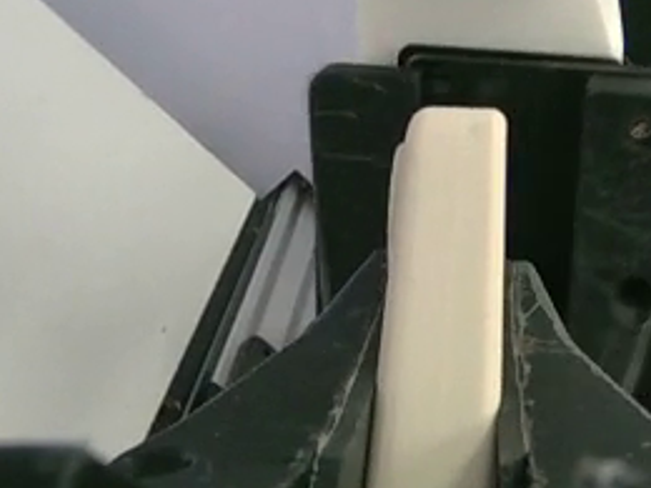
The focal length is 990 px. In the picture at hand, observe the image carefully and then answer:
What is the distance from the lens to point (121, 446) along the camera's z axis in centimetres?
54.8

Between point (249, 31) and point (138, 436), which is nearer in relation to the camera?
point (138, 436)

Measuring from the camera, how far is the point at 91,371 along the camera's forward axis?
56.4 centimetres

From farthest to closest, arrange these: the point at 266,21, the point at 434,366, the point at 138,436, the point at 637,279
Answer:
the point at 266,21 > the point at 138,436 > the point at 637,279 > the point at 434,366

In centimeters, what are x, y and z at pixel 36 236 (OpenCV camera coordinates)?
(-16.1, -0.6, 59.3)

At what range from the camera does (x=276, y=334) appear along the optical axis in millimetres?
704

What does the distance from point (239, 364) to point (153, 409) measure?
85mm

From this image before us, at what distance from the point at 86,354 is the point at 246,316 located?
0.145 metres

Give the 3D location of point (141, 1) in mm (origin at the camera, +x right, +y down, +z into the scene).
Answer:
(-139, -187, 773)

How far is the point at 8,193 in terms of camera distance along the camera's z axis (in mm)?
597

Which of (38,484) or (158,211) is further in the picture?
(158,211)

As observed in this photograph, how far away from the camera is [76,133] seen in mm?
675

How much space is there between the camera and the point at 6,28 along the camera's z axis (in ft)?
2.245

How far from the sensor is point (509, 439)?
0.272ft

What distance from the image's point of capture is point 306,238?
80.7 centimetres

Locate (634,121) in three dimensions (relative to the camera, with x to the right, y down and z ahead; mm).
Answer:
(61, -24, 186)

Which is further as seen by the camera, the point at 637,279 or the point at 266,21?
the point at 266,21

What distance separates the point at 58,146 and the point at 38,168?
0.031m

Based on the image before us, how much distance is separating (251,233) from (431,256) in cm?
65.3

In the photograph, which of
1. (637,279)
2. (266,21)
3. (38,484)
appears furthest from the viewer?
(266,21)

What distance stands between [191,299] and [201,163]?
13.8 centimetres

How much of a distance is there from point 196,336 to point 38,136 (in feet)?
0.522

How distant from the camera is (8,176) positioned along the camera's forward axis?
0.605 metres
